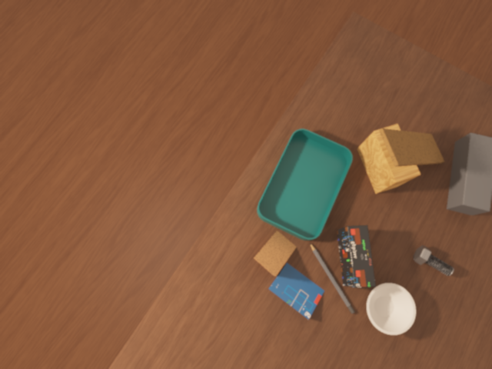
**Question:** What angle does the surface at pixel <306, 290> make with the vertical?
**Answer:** 70 degrees

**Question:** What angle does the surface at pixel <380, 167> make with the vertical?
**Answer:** 0 degrees

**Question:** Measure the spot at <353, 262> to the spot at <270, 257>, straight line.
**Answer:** 14 cm

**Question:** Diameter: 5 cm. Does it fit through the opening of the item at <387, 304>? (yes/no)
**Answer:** yes

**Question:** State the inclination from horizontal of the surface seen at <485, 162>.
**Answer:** 0 degrees

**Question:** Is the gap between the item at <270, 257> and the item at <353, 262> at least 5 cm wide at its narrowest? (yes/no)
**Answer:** yes

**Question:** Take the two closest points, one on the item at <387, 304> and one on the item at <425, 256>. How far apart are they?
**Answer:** 6 cm

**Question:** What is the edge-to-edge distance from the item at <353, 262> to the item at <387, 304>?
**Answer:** 1 cm

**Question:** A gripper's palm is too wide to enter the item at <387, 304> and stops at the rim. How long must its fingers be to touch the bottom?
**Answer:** 3 cm

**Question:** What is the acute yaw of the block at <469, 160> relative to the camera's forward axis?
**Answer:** 14 degrees

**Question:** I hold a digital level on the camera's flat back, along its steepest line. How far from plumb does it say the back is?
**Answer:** 77 degrees

